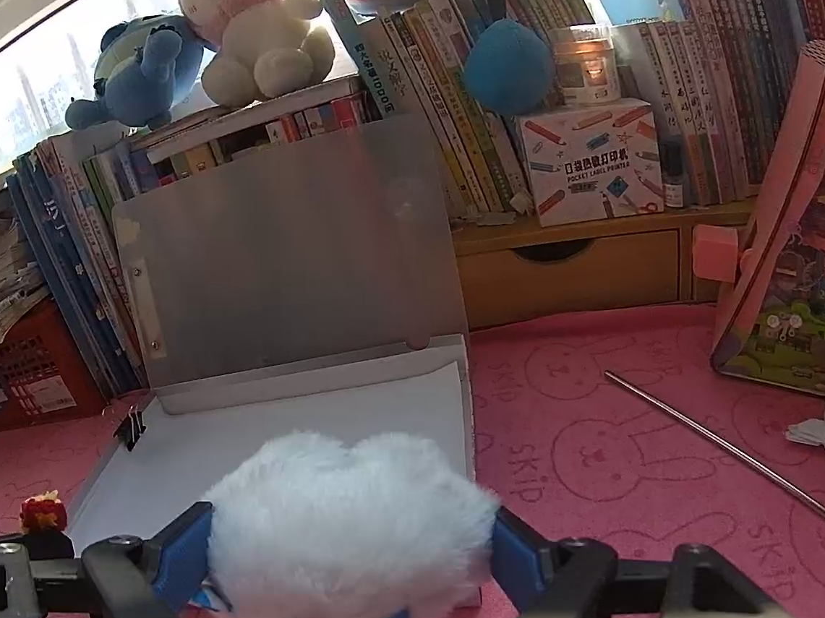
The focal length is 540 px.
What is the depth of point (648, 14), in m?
0.34
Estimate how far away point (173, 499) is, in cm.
39.7
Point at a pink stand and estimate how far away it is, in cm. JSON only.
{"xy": [804, 249], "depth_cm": 25.5}
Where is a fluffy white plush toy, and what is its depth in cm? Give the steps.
Pixel: (348, 509)
Edges: (208, 542), (489, 544)
Apparent size = √((489 − 208)² + (544 − 542)²) = 281 px
Actual size ≈ 6.5 cm
Distance from the camera = focal length × actual size / apparent size = 540 × 6.5 / 281 = 12.5 cm
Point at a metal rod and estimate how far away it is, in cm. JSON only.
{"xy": [741, 456], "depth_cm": 27.3}
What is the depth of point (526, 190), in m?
0.46
